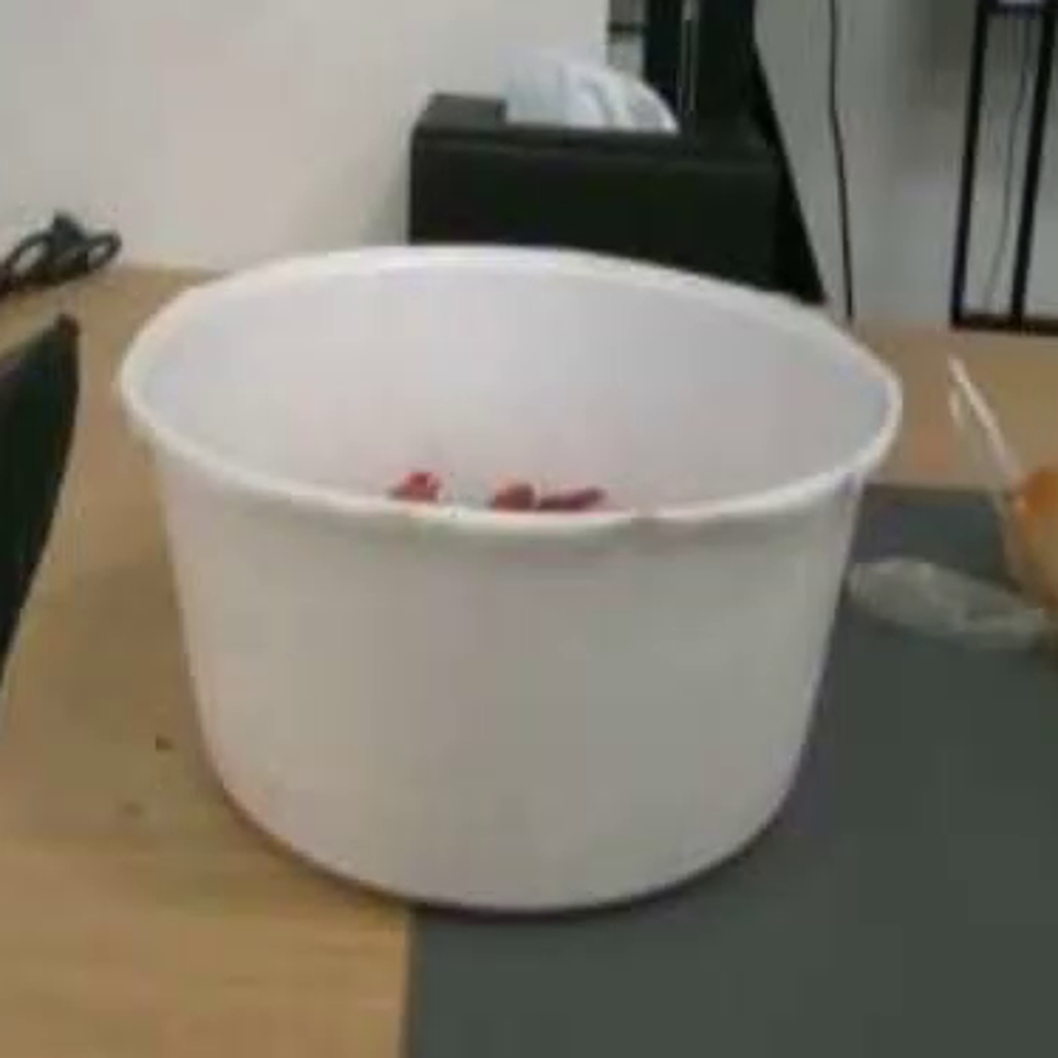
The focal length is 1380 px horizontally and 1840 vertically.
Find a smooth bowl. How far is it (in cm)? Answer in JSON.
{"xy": [507, 581], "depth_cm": 32.2}
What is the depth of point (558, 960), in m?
0.35
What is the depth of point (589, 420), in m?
0.51
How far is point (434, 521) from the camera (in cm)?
31.7
